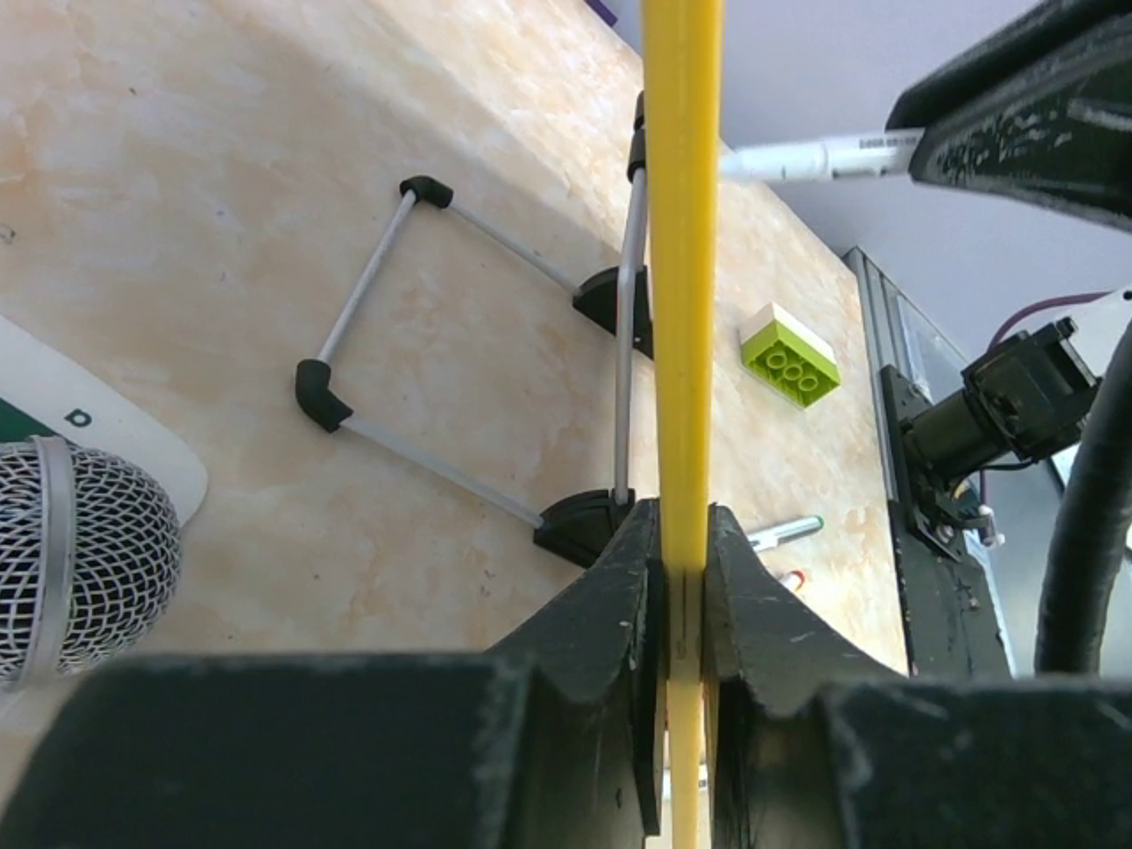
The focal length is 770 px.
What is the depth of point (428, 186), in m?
0.351
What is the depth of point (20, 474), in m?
0.140
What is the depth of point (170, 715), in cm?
3.2
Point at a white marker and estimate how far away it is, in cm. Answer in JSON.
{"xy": [842, 158], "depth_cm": 18.8}
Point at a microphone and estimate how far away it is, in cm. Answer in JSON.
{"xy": [46, 517], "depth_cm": 13.7}
